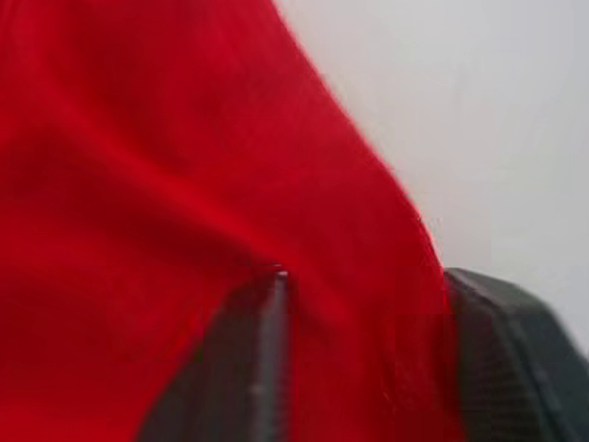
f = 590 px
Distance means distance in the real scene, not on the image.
distance point (251, 313) to point (513, 402) = 3.5 cm.
farther target (point (251, 313), point (477, 127)) = Point (477, 127).
lens-to-point (266, 244) distance = 9.7 cm.
point (161, 405) range from camera = 6.6 cm.
farther object (point (47, 302) | point (166, 415)) = Point (47, 302).
viewer distance to point (513, 402) = 6.8 cm.
dist point (266, 244) to point (166, 415) = 3.8 cm.
